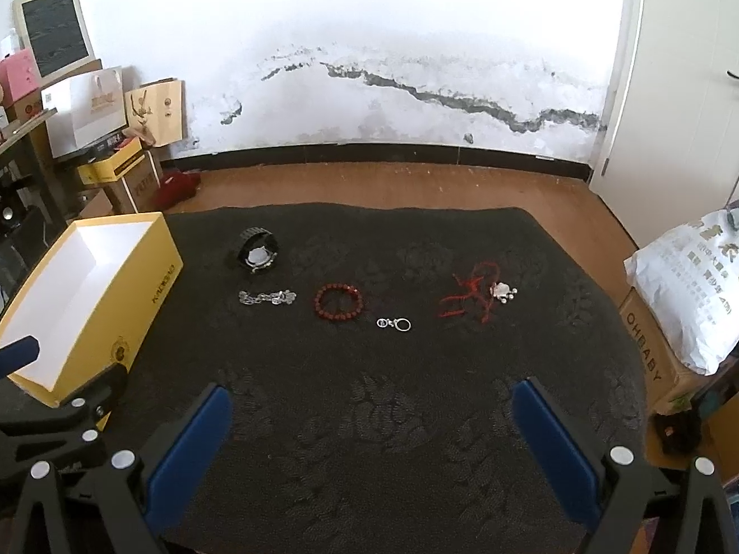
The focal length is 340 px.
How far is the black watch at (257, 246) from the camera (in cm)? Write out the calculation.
Physical size ~ 6.8 cm
Endpoints: (254, 273), (260, 227)
Apparent size = sqrt((260 - 254)**2 + (273 - 227)**2) = 46 px
Distance = focal length * physical size / apparent size = 340 * 6.8 / 46 = 50.3 cm
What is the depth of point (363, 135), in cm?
159.8
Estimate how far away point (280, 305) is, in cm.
45.1
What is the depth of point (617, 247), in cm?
127.0
